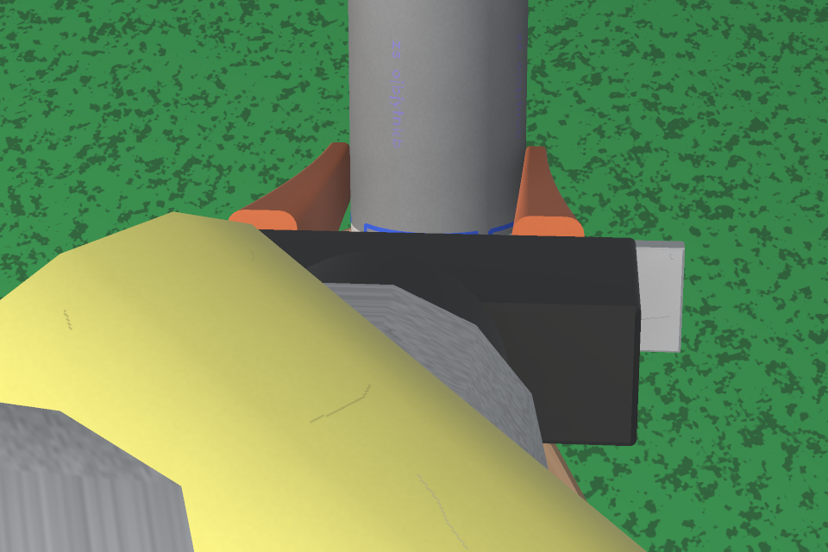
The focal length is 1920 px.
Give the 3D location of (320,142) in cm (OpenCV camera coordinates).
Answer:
(-8.5, -12.1, 174.5)

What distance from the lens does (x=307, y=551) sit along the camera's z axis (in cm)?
21.9

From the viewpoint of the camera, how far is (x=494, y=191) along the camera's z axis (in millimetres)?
491

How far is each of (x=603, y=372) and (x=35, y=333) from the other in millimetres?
150

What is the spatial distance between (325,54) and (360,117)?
132.6 centimetres

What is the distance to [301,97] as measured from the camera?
5.826ft

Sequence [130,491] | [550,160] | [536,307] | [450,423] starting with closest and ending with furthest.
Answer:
[130,491] < [450,423] < [536,307] < [550,160]

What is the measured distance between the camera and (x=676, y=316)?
0.407 meters

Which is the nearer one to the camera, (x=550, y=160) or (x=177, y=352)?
(x=177, y=352)

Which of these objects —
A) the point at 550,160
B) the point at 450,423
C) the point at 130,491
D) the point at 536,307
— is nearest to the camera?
the point at 130,491

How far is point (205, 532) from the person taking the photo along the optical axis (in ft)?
0.724

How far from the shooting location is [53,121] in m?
1.769

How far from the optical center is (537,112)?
175.7cm

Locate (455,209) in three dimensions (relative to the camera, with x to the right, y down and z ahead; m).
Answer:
(0.011, -0.017, 0.487)

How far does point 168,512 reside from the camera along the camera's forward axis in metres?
0.221

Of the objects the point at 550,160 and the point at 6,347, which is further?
the point at 550,160

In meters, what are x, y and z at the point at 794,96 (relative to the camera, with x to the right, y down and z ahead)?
(0.349, -0.165, 1.759)

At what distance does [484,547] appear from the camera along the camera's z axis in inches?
8.79

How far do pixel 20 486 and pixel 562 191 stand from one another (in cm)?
150.6

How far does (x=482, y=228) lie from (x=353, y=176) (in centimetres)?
3.7

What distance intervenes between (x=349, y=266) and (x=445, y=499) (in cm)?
12.4
